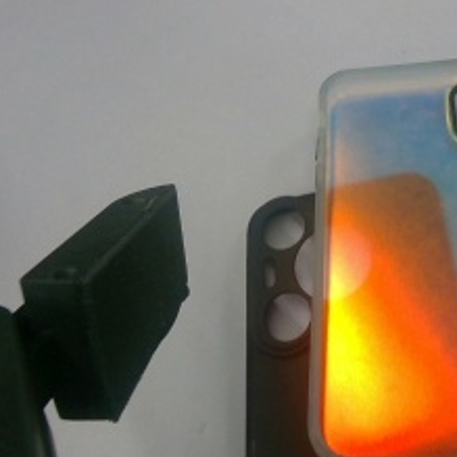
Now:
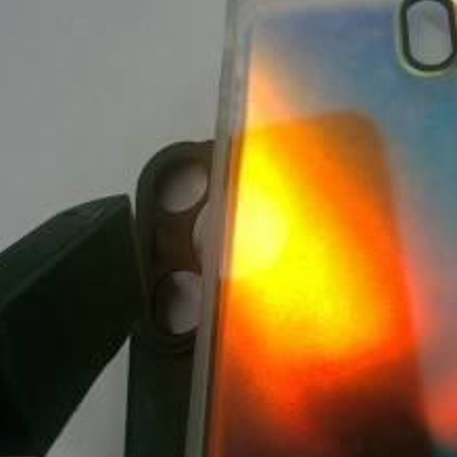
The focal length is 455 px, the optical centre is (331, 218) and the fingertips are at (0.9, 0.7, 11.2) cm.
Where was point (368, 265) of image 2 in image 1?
[433, 288]
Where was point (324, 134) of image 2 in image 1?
[395, 190]
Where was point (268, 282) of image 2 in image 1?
[359, 301]
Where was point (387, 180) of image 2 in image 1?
[445, 224]
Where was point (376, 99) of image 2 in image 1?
[434, 163]
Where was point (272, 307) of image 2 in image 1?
[363, 320]
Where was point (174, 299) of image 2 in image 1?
[279, 315]
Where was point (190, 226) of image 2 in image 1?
[292, 260]
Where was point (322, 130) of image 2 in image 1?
[393, 187]
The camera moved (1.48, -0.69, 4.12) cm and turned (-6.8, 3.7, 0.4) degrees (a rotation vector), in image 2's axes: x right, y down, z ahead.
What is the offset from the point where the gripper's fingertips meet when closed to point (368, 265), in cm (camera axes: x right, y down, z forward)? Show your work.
Match in image 1: (433, 288)
Lens distortion: small
Without the rotation = (433, 288) rotated by (6.8, -3.7, -0.4) degrees = (402, 232)
Shift in x = 402 - 368 = 34 px
Pixels from centre = 402 - 331 = 71 px
Depth = (focal length × move right - pixels from centre × move ahead) / shift = (455 × 1.48 - 71 × 4.12) / 34 = (673.4 - 292.52) / 34 = 380.88 / 34 = 11.2 cm
Right of the camera = (x - centre x) × depth / focal length = (368 - 331) × 11.2 / 455 = 0.9 cm
Down from the camera = (y - centre y) × depth / focal length = (265 - 218) × 11.2 / 455 = 1.2 cm
From the fingertips = (right, down, depth) - fingertips = (0.9, 1.2, 11.2) - (0.9, 0.7, 11.2) = (0.0, 0.5, 0.0) cm
Would closing now pinch that exact spot? yes
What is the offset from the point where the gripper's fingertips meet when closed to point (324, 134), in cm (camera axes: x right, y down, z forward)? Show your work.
Match in image 1: (395, 190)
Lens distortion: small
Without the rotation = (395, 190) rotated by (6.8, -3.7, -0.4) degrees = (366, 135)
Shift in x = 366 - 324 = 42 px
Pixels from centre = 366 - 331 = 35 px
Depth = (focal length × move right - pixels from centre × move ahead) / shift = (455 × 1.48 - 35 × 4.12) / 42 = (673.4 - 144.2) / 42 = 529.2 / 42 = 12.6 cm
Right of the camera = (x - centre x) × depth / focal length = (324 - 331) × 12.6 / 455 = -0.2 cm
Down from the camera = (y - centre y) × depth / focal length = (134 - 218) × 12.6 / 455 = -2.3 cm
From the fingertips = (right, down, depth) - fingertips = (-0.2, -2.3, 12.6) - (0.9, 0.7, 11.2) = (-1.1, -3.0, 1.4) cm
Would closing now pinch that exact spot? no
